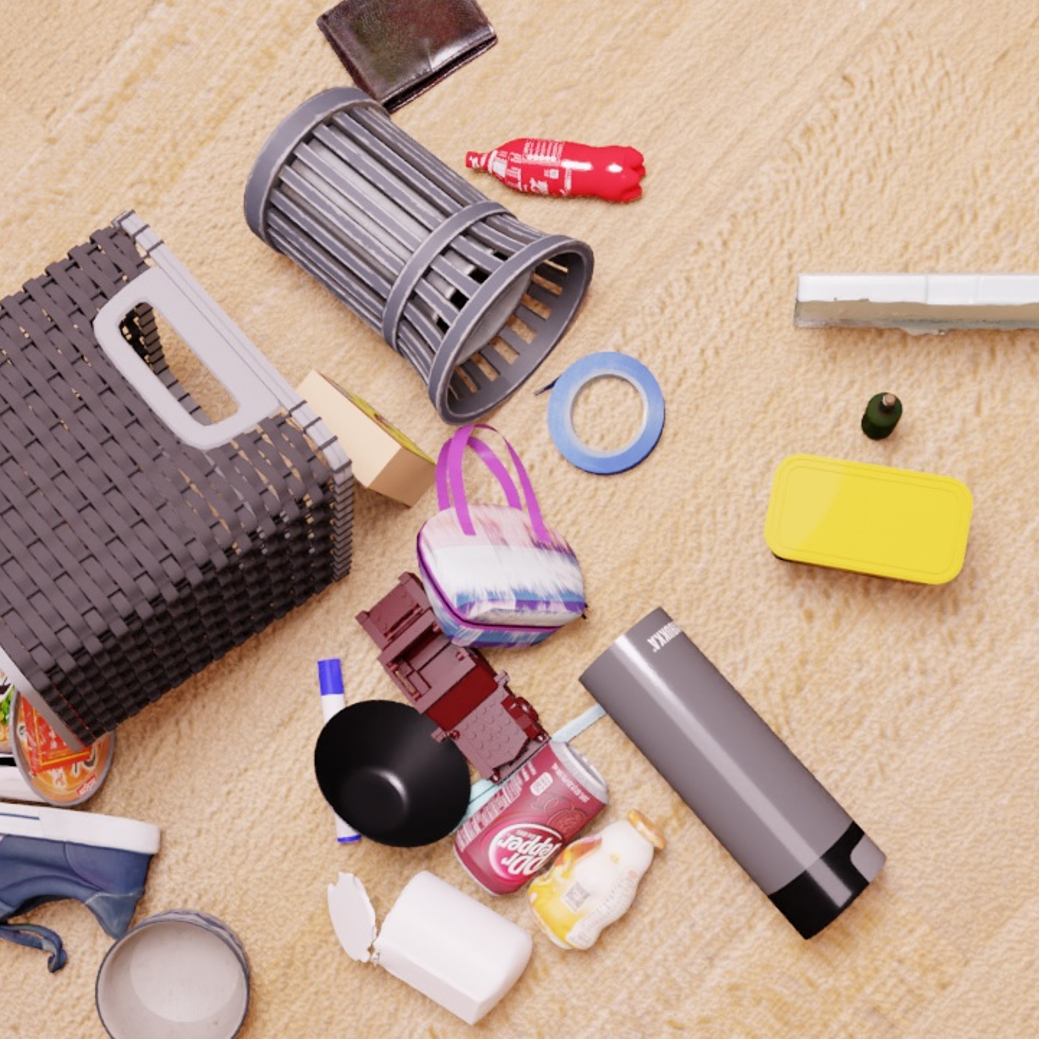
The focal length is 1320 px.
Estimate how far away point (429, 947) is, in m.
0.940
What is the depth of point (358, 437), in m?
0.983
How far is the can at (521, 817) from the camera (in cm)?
98.3
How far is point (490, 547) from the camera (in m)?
0.961
